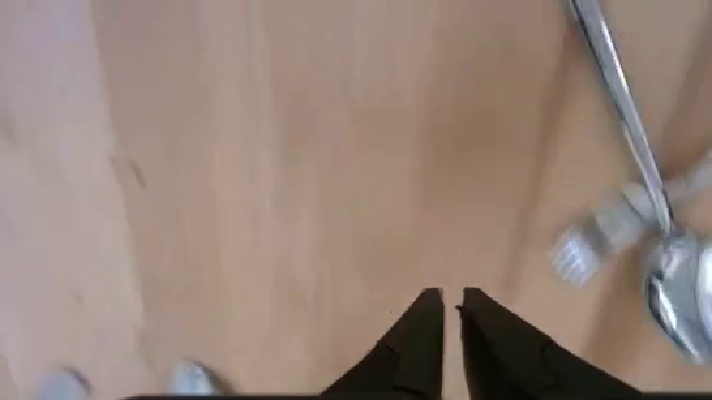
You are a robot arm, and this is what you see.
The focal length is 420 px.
If you swept your gaze across the photo from one side edge to the other, which edge, left or right, should you start from to reach the spoon @ x=694, y=285 as late as possible?
left
If the robot turns its camera a little to the left, does the spoon @ x=694, y=285 move toward the middle of the view?
no
